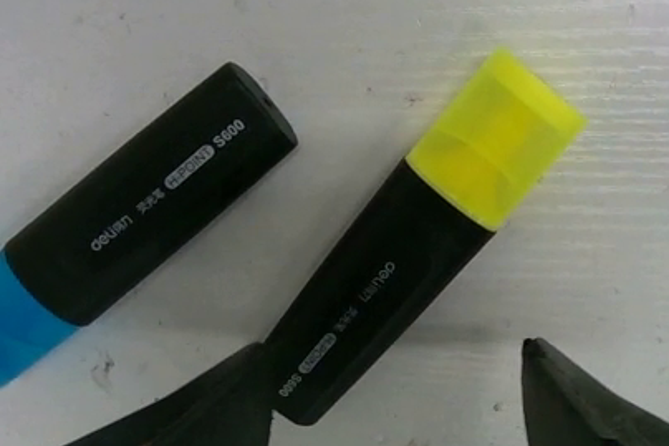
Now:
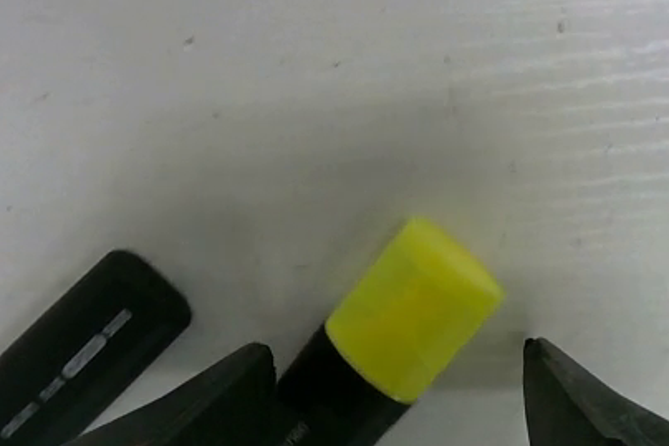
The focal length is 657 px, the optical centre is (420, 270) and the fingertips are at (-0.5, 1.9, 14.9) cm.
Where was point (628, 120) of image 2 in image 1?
out of view
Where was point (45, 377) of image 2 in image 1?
[143, 190]
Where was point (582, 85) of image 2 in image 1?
out of view
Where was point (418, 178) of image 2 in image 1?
[532, 7]
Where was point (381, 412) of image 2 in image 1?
[464, 241]
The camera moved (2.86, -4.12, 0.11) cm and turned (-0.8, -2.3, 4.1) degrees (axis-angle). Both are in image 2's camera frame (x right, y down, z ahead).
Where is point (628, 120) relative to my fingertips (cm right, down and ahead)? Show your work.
In image 1: out of view, so can't triangulate
Depth by eye ≈ 13.4 cm
Right of the camera = (x - centre x) × depth / focal length = (628 - 420) × 13.4 / 657 = 4.2 cm
Down from the camera = (y - centre y) × depth / focal length = (120 - 270) × 13.4 / 657 = -3.1 cm
Offset = (right, down, depth) - fingertips = (4.2, -3.1, 13.4) - (-0.5, 1.9, 14.9) = (4.7, -5.0, -1.5) cm
Between the fingers? no
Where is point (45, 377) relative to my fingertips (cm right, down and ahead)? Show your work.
In image 1: (143, 190)
Lens distortion: small
Corrected for the turn = (143, 190) rotated by (0.8, 2.3, -4.1) degrees = (168, 201)
Disparity in y = 201 - 377 = -176 px
Pixels from centre = 201 - 270 = -69 px
Depth = (focal length × move down - pixels from centre × move ahead) / disparity = (657 × (-4.12) - (-69) × 0.11) / (-176) = (-2706.84 - (-7.59)) / (-176) = -2699.25 / (-176) = 15.3 cm
Right of the camera = (x - centre x) × depth / focal length = (45 - 420) × 15.3 / 657 = -8.7 cm
Down from the camera = (y - centre y) × depth / focal length = (377 - 270) × 15.3 / 657 = 2.5 cm
Offset = (right, down, depth) - fingertips = (-8.7, 2.5, 15.3) - (-0.5, 1.9, 14.9) = (-8.2, 0.6, 0.4) cm
Between the fingers? no
